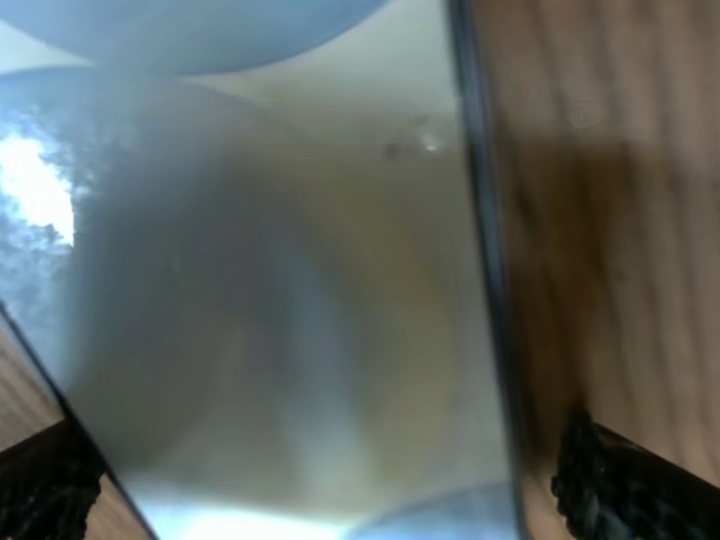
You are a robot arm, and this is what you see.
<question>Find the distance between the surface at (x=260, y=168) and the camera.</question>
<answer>Somewhere near 7.2 centimeters.</answer>
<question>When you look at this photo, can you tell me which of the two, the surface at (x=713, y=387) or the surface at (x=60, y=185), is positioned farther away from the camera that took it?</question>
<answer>That's the surface at (x=713, y=387).</answer>
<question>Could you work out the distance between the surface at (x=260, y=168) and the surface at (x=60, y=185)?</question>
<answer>Around 3.1 centimeters, point to point.</answer>
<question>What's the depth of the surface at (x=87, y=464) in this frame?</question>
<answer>Its depth is about 9.0 centimeters.</answer>
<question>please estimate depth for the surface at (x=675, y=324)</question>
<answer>Its depth is about 8.8 centimeters.</answer>
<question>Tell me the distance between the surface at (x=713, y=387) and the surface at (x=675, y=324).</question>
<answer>Somewhere around 1.8 centimeters.</answer>
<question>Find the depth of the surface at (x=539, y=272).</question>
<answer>Around 8.2 centimeters.</answer>
